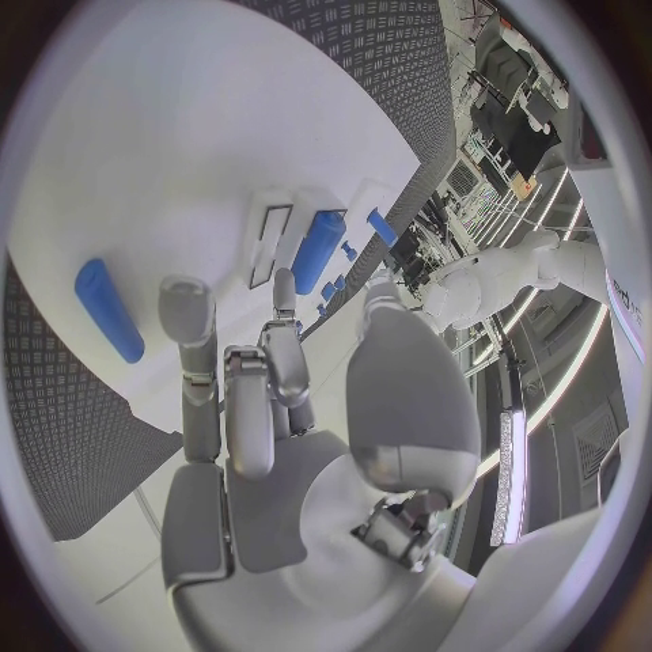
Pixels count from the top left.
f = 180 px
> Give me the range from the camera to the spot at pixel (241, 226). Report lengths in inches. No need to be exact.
about 4 inches
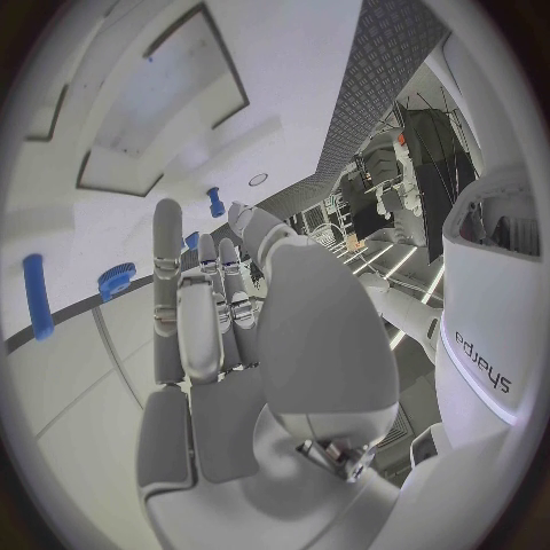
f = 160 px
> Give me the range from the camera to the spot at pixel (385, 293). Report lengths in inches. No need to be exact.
about 16 inches
